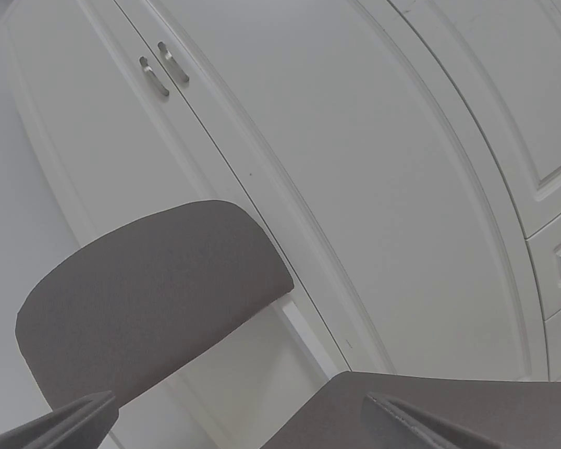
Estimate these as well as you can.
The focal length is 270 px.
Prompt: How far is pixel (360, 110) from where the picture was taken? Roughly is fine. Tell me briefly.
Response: The camera sees pixel (360, 110) at a depth of 43 centimetres.

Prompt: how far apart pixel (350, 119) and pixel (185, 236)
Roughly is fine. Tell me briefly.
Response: Pixel (185, 236) lies at a distance from pixel (350, 119) of about 32 centimetres.

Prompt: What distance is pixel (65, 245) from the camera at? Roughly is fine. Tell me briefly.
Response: The camera sees pixel (65, 245) at a depth of 70 centimetres.

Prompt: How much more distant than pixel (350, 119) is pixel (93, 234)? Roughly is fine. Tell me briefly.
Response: The range offset of pixel (93, 234) beyond pixel (350, 119) is 9 centimetres.

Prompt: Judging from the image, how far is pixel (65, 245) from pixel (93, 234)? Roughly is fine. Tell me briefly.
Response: The distance from pixel (65, 245) to pixel (93, 234) is 32 centimetres.

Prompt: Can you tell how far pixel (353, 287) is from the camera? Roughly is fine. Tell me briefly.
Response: Measured from the camera, pixel (353, 287) is 45 centimetres away.

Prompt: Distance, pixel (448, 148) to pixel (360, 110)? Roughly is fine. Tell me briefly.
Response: The distance of pixel (448, 148) from pixel (360, 110) is about 16 centimetres.

